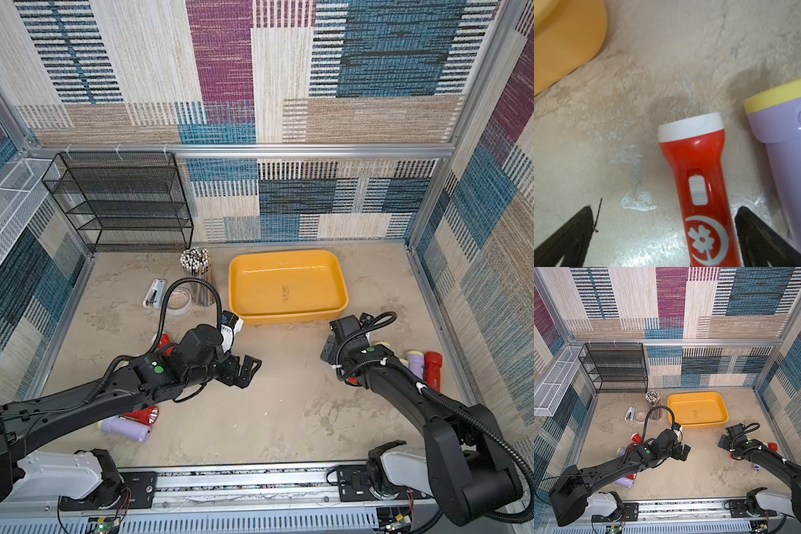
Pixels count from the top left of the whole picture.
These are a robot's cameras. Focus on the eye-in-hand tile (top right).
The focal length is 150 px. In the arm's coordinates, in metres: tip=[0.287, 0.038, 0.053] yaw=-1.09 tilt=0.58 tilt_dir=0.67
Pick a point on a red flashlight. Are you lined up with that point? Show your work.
Red flashlight: pixel (698, 176)
Spot straight below the gripper: (671, 197)
Offset right in the image ≈ 0.020 m
Offset up in the image ≈ 0.026 m
Image right, in the arm's axes = (cos(yaw), sin(yaw)) = (cos(-1.09), sin(-1.09)) = (0.462, -0.887)
Image up, in the arm's axes = (-sin(yaw), cos(yaw)) = (0.887, 0.462)
Move = offset right × image right + offset up × image up = 0.020 × (0.462, -0.887) + 0.026 × (0.887, 0.462) = (0.032, -0.006) m
New position = tip + move = (0.287, 0.038) + (0.032, -0.006) = (0.319, 0.032) m
Length of the move = √(0.032² + (-0.006)²) = 0.033 m
Lined up (within 0.02 m)? 0.033 ≥ 0.02, so no
